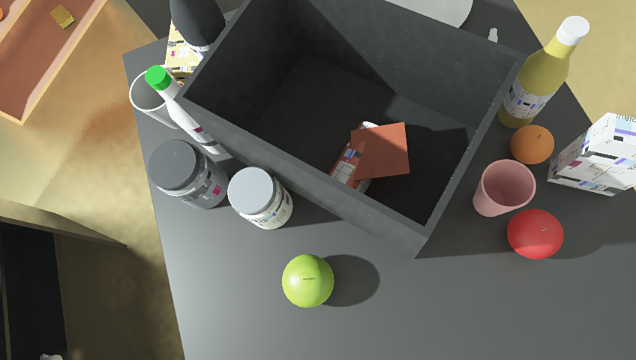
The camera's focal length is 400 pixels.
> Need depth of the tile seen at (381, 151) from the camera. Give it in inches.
24.9
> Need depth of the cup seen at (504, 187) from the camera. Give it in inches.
25.1
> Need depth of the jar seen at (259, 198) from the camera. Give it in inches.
23.4
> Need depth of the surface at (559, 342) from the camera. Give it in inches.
23.2
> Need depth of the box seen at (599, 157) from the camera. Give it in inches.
21.0
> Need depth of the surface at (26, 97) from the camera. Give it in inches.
75.3
